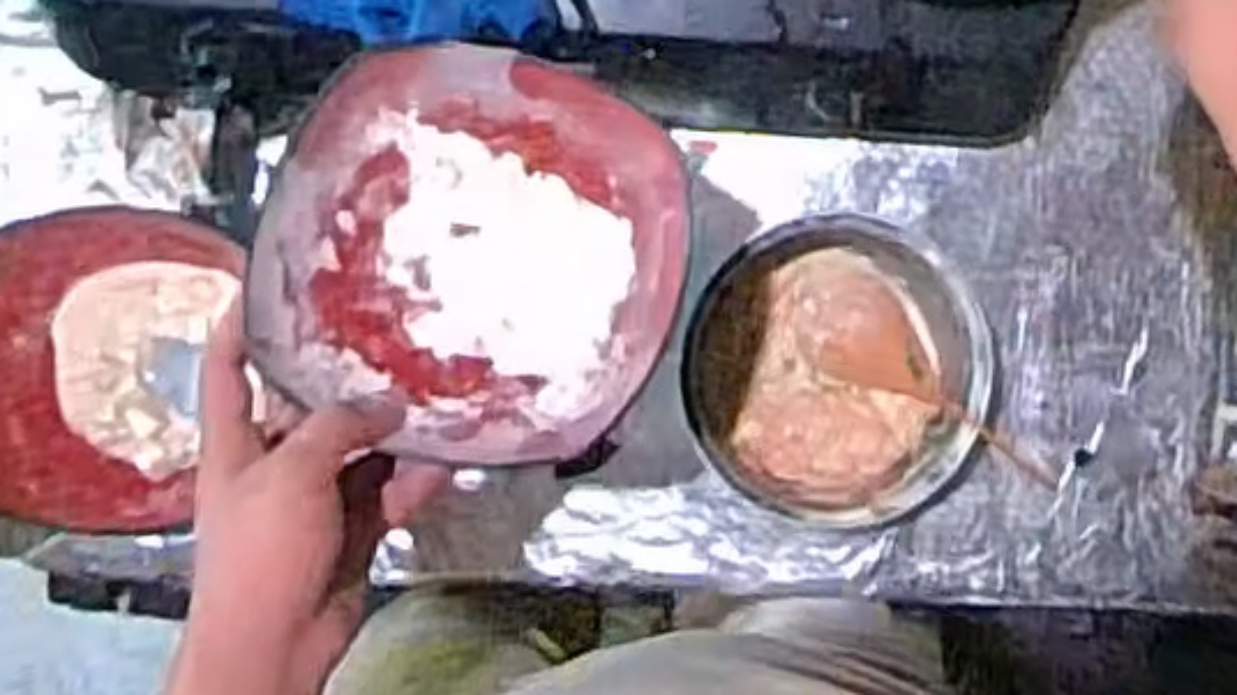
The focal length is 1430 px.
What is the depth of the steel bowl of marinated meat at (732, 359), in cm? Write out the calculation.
Opposite edges: (846, 212), (846, 531)
Physical size ≈ 18.9 cm
Size in the image = 531 - 212 = 319 px
Distance = focal length · physical size / size in the image = 1430 · 18.9 / 319 = 84.7 cm
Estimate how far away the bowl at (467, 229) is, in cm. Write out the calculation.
Opposite edges: (249, 254), (689, 254)
Physical size ≈ 20.1 cm
Size in the image = 689 - 249 = 440 px
Distance = focal length · physical size / size in the image = 1430 · 20.1 / 440 = 65.3 cm
